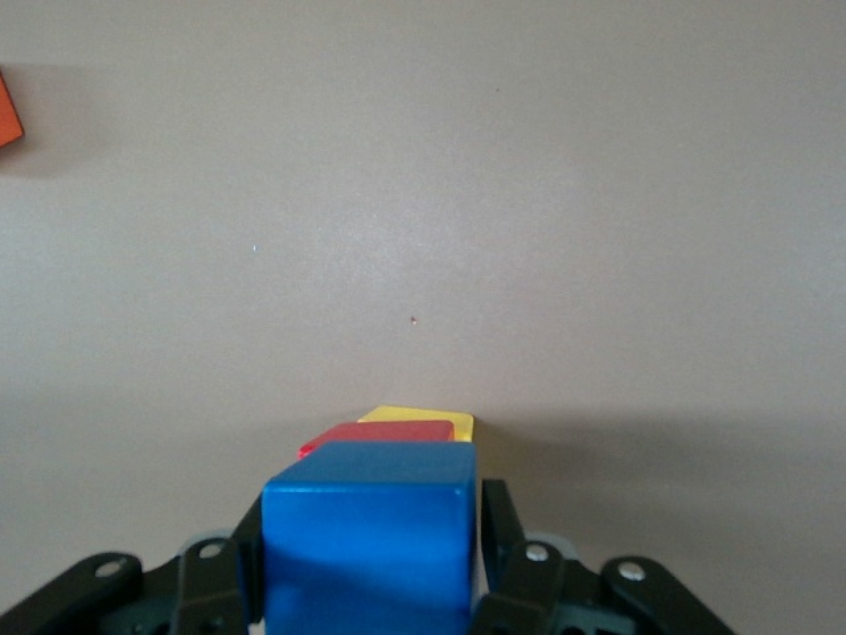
Question: How far should you strafe to line up with the blue block? Tell me briefly.
Answer: From here, 0.3 centimeters left.

